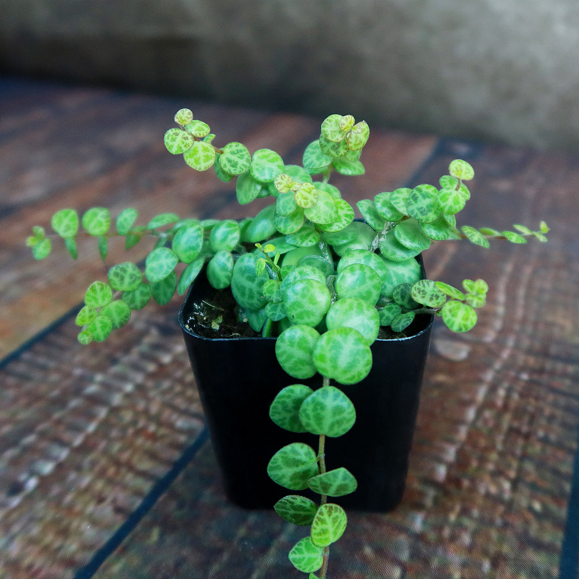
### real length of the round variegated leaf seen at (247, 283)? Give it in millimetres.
13

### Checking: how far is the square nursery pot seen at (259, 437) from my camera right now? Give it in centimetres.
21.3

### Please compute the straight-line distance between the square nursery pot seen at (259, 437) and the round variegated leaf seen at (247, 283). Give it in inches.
1.5

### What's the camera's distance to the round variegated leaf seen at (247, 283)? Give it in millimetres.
202

